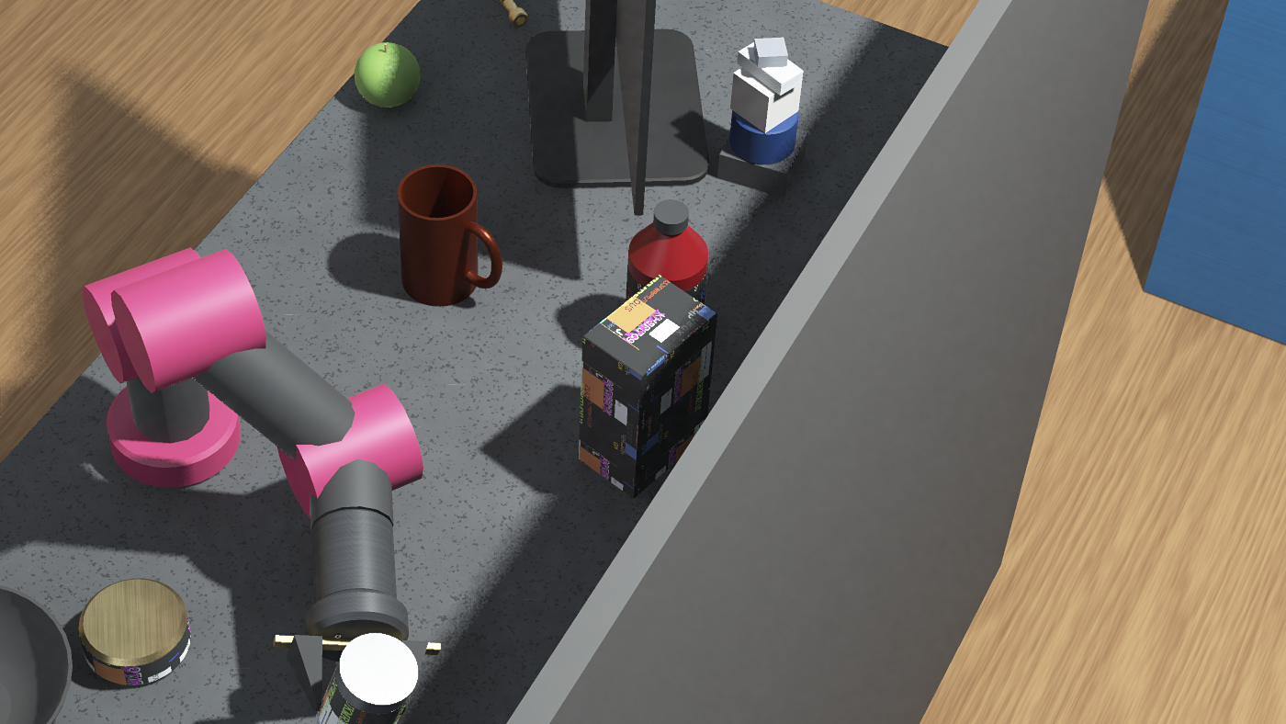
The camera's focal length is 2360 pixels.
1. Let me know the depth of the mug seen at (442,236).
2.1 metres.
2. distance from camera to the surface at (580,670)?
1.3 metres.
3. Need depth of the surface at (1256,299) from the camera.
3.2 metres.
4. Is the monitor seen at (592,103) or the box seen at (645,385) the nearer one?
The box.
5. The block seen at (771,52) is how far from the camera?
2.2 metres.
6. Tell me the distance between the camera and the surface at (366,51).
2.3 metres.
